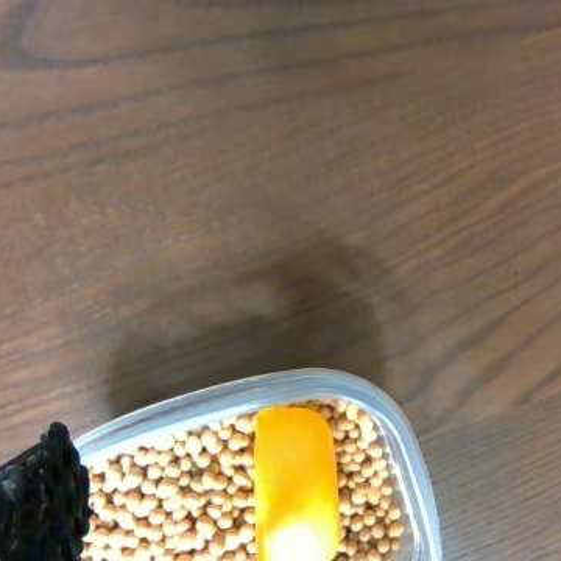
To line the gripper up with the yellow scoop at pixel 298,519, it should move 0.3 inches left and 3.2 inches down.
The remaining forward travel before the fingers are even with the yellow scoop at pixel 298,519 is 2.2 inches.
